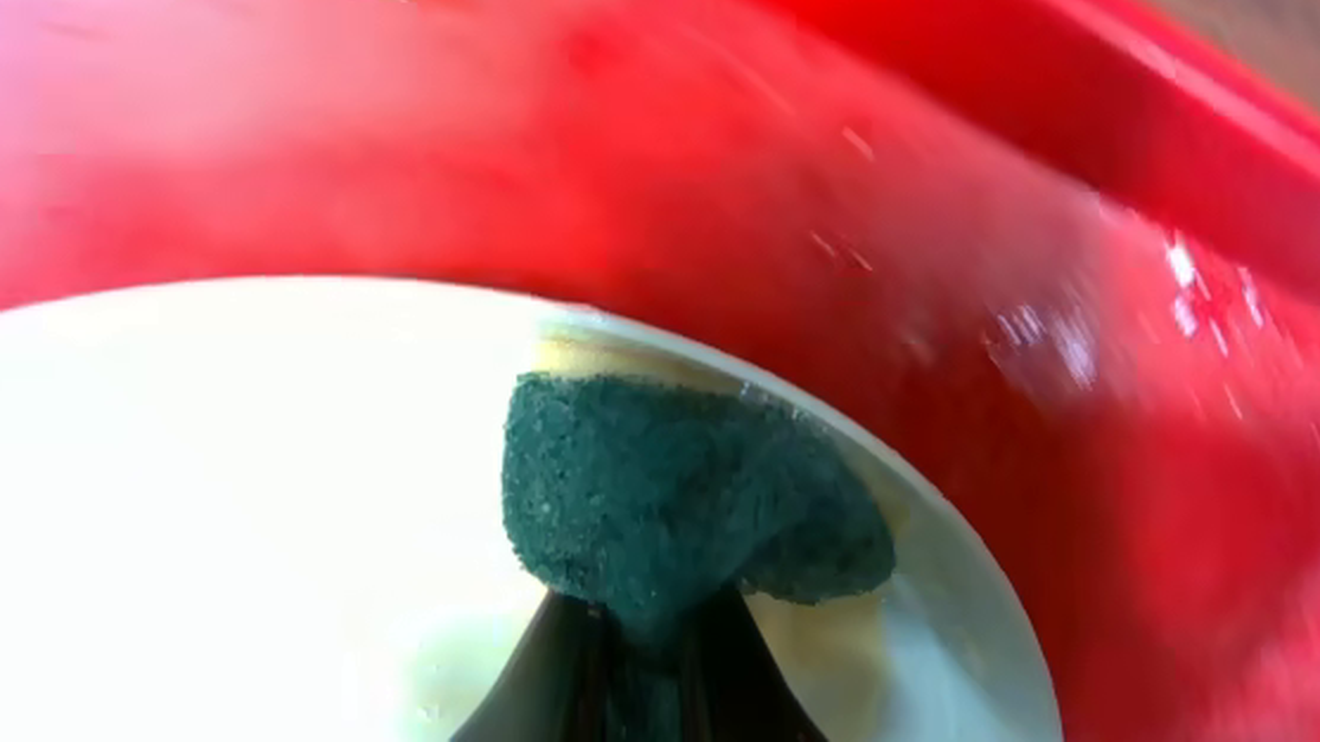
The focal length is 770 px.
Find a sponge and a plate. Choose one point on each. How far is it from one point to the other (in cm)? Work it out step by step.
Sponge: pixel (683, 494), depth ≈ 8.7 cm
Plate: pixel (200, 553), depth ≈ 9.3 cm
Gap in the image plane ≈ 5.9 cm
Depth gap = 9.3 − 8.7 = 0.6 cm
Total distance = √(gap in the image plane² + depth gap²) = √(5.9² + 0.6²) = 5.9 cm
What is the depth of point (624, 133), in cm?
8.6
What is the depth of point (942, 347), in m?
0.103
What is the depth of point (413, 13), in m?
0.078
